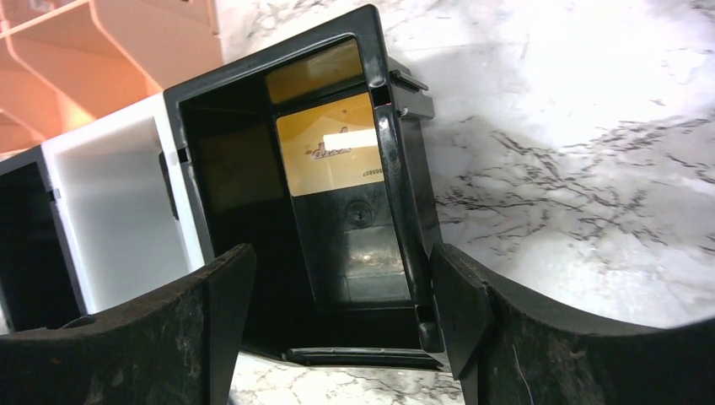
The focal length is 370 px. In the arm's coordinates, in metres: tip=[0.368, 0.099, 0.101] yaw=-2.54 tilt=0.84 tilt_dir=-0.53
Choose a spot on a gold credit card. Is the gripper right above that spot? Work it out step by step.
Gold credit card: at (326, 134)
Where the gripper would land: (408, 217)
Gap right in the image ≈ -0.050 m
Gap up in the image ≈ 0.051 m
Image right, in the arm's axes = (cos(yaw), sin(yaw)) = (cos(-2.54), sin(-2.54)) = (-0.824, -0.566)
Image up, in the arm's axes = (-sin(yaw), cos(yaw)) = (0.566, -0.824)
Move = gap right × image right + gap up × image up = -0.050 × (-0.824, -0.566) + 0.051 × (0.566, -0.824) = (0.070, -0.014) m
New position = tip + move = (0.368, 0.099) + (0.070, -0.014) = (0.438, 0.085) m
Distance to move = √(0.070² + (-0.014)²) = 0.071 m
Lined up (within 0.02 m)? 0.071 ≥ 0.02, so no
